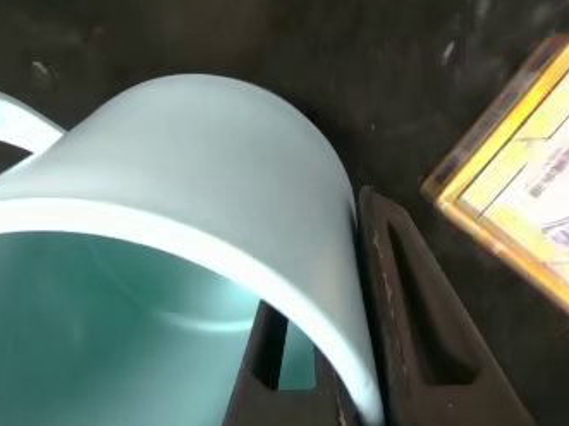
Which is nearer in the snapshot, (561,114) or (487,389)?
(487,389)

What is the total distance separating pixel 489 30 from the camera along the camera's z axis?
6.68 inches

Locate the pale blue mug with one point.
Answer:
(102, 272)

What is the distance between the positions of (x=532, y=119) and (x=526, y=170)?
0.050 feet

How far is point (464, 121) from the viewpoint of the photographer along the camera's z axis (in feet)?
0.583

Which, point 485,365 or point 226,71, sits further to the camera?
point 226,71

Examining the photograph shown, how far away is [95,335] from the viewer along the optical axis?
0.455 feet

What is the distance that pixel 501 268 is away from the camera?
19.3 cm

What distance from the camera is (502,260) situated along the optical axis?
19.2 centimetres

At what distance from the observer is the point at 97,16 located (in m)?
0.166

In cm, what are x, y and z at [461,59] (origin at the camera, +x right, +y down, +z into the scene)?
(5.5, -4.7, 17.2)

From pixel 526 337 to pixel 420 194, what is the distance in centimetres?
7.0

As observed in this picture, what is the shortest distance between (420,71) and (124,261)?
105 millimetres

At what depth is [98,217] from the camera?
64mm

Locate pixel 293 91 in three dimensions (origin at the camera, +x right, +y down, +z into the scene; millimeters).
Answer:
(3, -37, 174)

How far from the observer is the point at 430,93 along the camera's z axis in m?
0.175

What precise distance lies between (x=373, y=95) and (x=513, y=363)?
0.113 meters

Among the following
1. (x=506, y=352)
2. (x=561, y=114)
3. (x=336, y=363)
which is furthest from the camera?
(x=506, y=352)
